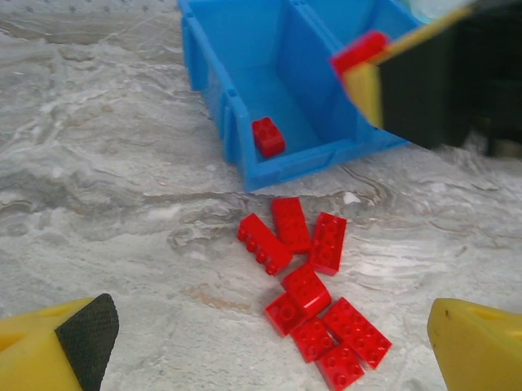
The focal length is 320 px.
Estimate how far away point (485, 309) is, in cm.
8.0
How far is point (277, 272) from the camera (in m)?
0.331
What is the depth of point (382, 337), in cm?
30.7
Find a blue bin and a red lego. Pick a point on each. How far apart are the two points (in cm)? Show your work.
Blue bin: at (258, 54), depth ≈ 48.9 cm
Red lego: at (345, 322), depth ≈ 31.0 cm
Difference in the image plane ≈ 35.1 cm
Depth difference = 48.9 − 31.0 = 17.9 cm
Straight-line distance = √(difference in the image plane² + depth difference²) = √(35.1² + 17.9²) = 39.4 cm
